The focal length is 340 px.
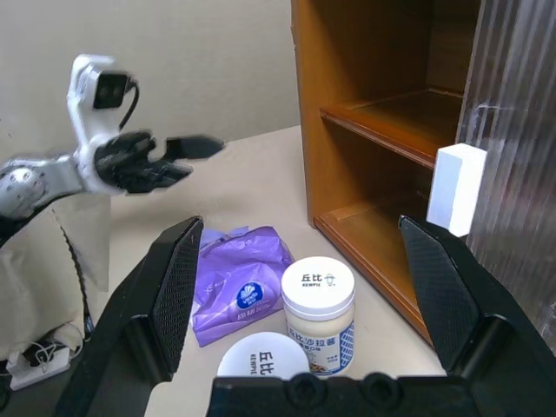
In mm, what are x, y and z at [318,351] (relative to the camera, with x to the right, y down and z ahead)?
(31, 99, 236)

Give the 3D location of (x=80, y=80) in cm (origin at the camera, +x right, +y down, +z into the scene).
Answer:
(-17.9, -11.8, 31.5)

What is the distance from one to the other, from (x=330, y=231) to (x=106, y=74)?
10.74 inches

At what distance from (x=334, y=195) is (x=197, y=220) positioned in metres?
0.301

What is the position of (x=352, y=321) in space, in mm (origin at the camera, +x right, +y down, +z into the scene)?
(54, 78, 237)

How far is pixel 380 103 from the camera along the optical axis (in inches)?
13.31

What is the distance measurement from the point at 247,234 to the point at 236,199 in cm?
19.9

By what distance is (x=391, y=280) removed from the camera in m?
0.301

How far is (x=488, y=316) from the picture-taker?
68 mm

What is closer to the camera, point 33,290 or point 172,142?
point 172,142

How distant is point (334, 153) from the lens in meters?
0.367

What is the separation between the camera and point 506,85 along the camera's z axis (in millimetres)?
157

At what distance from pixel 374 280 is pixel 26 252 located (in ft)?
3.232

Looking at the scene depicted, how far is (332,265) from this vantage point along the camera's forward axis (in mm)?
246

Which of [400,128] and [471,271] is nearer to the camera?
[471,271]

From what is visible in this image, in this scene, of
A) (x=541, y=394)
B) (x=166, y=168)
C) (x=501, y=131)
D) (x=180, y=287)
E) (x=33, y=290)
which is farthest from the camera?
(x=33, y=290)

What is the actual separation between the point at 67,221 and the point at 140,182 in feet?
2.516

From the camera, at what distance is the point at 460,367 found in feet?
0.248

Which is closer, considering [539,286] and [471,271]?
[471,271]

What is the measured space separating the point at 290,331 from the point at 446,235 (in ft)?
0.582

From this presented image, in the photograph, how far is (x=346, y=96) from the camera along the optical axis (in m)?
0.342

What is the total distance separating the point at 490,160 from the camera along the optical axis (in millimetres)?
175

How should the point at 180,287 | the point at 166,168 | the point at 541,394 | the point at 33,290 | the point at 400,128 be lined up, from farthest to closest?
the point at 33,290, the point at 166,168, the point at 400,128, the point at 180,287, the point at 541,394
